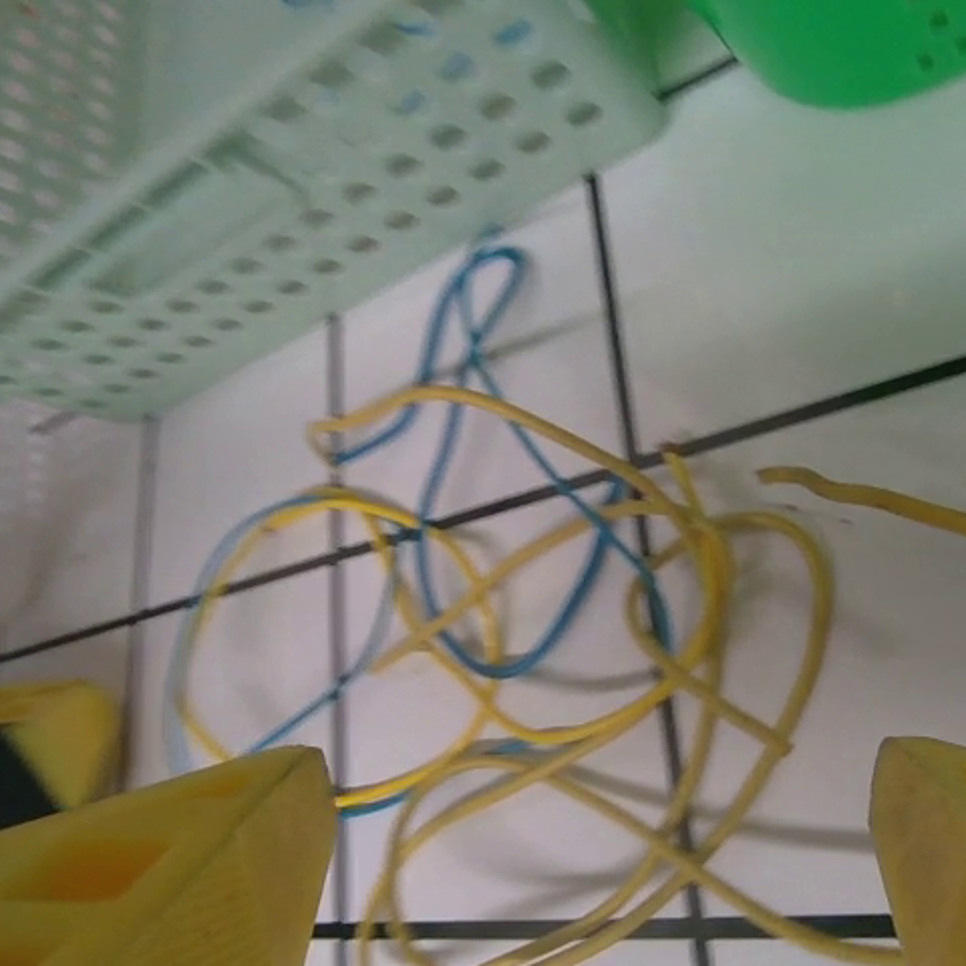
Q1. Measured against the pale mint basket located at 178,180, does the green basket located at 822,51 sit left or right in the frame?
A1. right

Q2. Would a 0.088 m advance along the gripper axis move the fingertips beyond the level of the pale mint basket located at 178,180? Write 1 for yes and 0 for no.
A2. 0

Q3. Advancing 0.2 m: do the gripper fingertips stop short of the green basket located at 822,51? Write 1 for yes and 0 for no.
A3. 0

